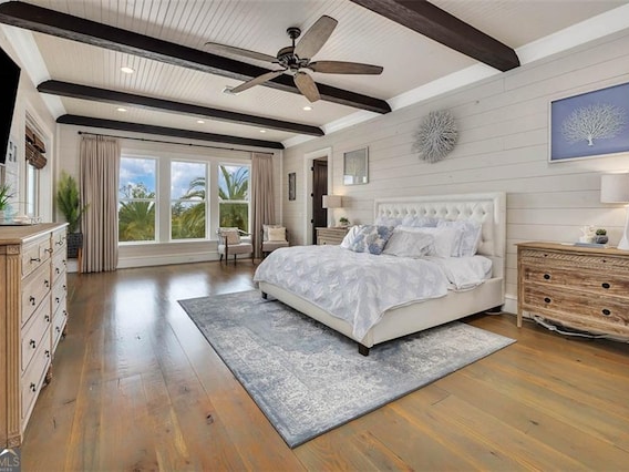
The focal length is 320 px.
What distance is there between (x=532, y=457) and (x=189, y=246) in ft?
22.5

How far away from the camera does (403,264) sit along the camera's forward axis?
293cm

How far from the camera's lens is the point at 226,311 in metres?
3.63

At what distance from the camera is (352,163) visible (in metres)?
5.84

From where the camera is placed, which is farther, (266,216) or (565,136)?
(266,216)

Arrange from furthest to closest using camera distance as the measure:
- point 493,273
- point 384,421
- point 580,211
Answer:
point 493,273 → point 580,211 → point 384,421

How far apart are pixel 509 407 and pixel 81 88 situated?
5762 millimetres

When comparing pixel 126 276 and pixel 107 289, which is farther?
pixel 126 276

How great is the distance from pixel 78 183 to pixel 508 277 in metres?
7.06

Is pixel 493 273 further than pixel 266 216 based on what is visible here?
No

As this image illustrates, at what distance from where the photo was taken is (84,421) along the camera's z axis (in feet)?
5.58

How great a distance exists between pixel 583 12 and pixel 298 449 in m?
4.06

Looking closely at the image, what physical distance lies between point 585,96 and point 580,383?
2537mm

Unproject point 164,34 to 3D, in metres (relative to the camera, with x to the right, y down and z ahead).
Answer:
(-1.47, -1.97, 3.11)

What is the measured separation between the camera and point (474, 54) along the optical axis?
10.5 feet

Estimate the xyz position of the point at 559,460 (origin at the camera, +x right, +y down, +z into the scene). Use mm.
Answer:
(1124, 1030, 1518)

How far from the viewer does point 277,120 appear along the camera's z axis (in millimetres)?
6090

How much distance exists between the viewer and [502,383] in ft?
7.21

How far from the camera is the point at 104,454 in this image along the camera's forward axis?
1.47 meters

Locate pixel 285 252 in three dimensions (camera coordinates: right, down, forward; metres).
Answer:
(-0.36, 0.19, 3.86)

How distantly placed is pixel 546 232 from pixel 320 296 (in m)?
2.43

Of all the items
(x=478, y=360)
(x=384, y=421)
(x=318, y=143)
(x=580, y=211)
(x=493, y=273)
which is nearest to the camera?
(x=384, y=421)

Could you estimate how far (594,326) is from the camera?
2713 mm
